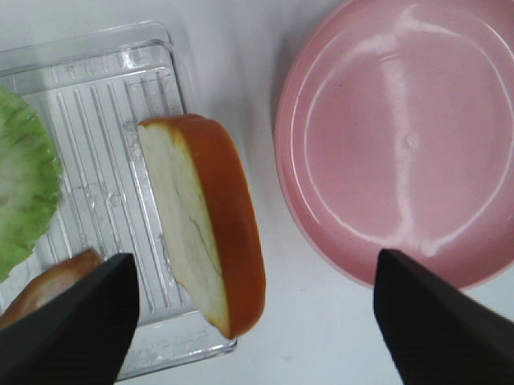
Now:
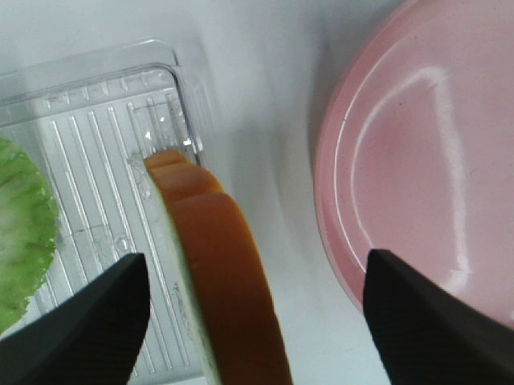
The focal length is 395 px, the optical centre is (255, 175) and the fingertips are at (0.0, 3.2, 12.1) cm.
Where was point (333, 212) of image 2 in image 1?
[290, 170]
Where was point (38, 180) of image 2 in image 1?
[46, 142]
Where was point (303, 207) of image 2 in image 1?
[266, 167]
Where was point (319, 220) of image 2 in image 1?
[279, 175]
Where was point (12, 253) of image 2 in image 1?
[22, 200]
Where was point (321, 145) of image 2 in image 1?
[280, 114]
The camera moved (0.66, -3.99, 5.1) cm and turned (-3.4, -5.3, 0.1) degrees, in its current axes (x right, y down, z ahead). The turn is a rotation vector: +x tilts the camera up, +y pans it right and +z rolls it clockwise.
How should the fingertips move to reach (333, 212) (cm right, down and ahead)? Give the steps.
Match in image 1: (290, 170)
Lens distortion: small
Corrected for the turn = (290, 170) rotated by (3.4, 5.3, -0.1) degrees = (327, 146)
Parallax in y = 146 - 212 = -66 px
Pixels from centre = 146 - 175 = -29 px
Depth = (focal length * move down - pixels from centre * move ahead) / parallax = (395 * (-3.99) - (-29) * 5.1) / (-66) = (-1576.05 - (-147.9)) / (-66) = -1428.15 / (-66) = 21.6 cm
Right of the camera = (x - centre x) * depth / focal length = (333 - 255) * 21.6 / 395 = 4.3 cm
Down from the camera = (y - centre y) * depth / focal length = (212 - 175) * 21.6 / 395 = 2.0 cm
Offset = (right, down, depth) - fingertips = (4.3, 2.0, 21.6) - (0.0, 3.2, 12.1) = (4.3, -1.2, 9.5) cm
Between the fingers? no
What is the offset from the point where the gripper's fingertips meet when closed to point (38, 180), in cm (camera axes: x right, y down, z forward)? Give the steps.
Match in image 1: (46, 142)
Lens distortion: small
Corrected for the turn = (46, 142) rotated by (3.4, 5.3, -0.1) degrees = (89, 120)
Parallax in y = 120 - 180 = -60 px
Pixels from centre = 120 - 175 = -55 px
Depth = (focal length * move down - pixels from centre * move ahead) / parallax = (395 * (-3.99) - (-55) * 5.1) / (-60) = (-1576.05 - (-280.5)) / (-60) = -1295.55 / (-60) = 21.6 cm
Right of the camera = (x - centre x) * depth / focal length = (38 - 255) * 21.6 / 395 = -11.9 cm
Down from the camera = (y - centre y) * depth / focal length = (180 - 175) * 21.6 / 395 = 0.3 cm
Offset = (right, down, depth) - fingertips = (-11.9, 0.3, 21.6) - (0.0, 3.2, 12.1) = (-11.9, -2.9, 9.5) cm
Between the fingers? no
